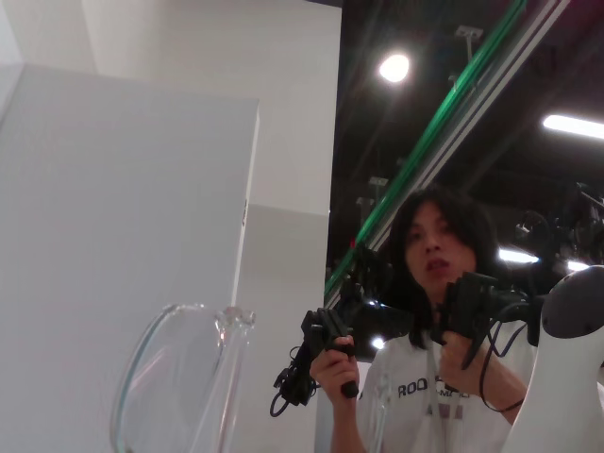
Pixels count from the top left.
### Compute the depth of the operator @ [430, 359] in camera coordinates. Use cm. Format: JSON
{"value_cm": 101}

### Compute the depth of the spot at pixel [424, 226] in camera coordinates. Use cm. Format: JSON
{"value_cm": 113}

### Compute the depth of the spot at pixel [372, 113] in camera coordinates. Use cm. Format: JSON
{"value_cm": 438}

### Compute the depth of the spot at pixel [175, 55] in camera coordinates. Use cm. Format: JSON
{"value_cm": 233}

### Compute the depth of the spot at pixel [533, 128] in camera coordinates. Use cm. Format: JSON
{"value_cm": 406}

